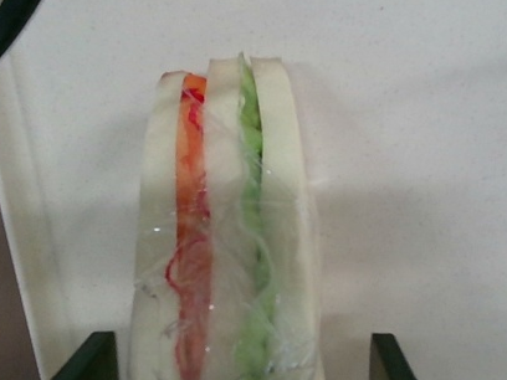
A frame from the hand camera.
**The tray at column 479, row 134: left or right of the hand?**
right

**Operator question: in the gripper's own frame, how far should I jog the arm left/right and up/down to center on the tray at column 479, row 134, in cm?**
right 8.3 centimeters / up 7.0 centimeters

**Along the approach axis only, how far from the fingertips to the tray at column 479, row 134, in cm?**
2.0 centimeters

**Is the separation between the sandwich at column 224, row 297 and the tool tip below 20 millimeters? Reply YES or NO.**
NO

